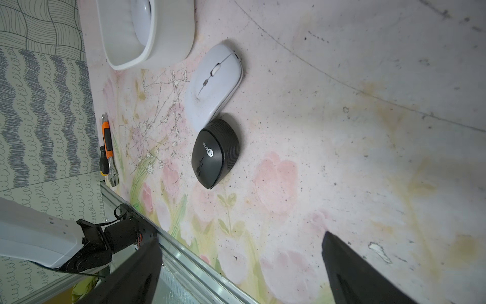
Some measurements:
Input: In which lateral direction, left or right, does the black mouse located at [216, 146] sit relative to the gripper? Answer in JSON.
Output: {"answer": "left"}
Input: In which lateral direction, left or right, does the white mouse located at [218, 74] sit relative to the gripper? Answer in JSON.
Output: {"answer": "left"}
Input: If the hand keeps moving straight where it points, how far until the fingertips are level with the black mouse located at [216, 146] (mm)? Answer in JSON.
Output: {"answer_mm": 116}
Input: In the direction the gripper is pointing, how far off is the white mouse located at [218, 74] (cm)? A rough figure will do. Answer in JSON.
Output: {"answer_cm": 14}
